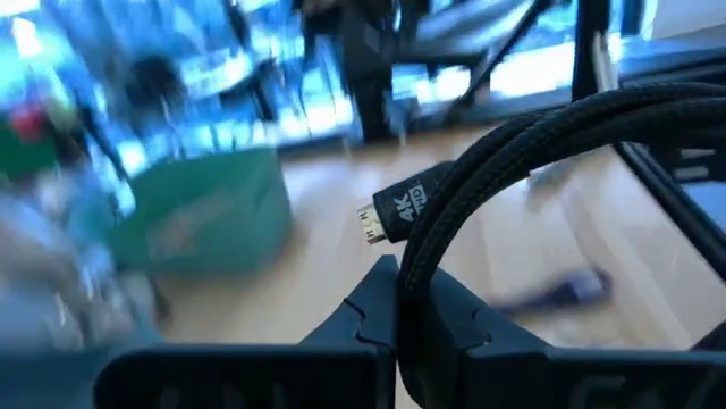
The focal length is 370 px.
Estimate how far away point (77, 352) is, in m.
0.381
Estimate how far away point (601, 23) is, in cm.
53.4
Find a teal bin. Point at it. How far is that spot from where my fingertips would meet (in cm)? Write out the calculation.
Where the fingertips would meet: at (400, 272), depth ~ 11.0 cm
Teal bin: at (208, 223), depth ~ 42.0 cm
Ahead = object depth - fingertip depth = 42.0 - 11.0 = 31.0 cm
Right of the fingertips ~ -19.2 cm
Down from the fingertips ~ -0.2 cm
Straight-line distance = sqrt(ahead**2 + right**2 + down**2) = sqrt(31.0**2 + (-19.2)**2 + (-0.2)**2) = 36.5 cm
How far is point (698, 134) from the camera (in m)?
0.073
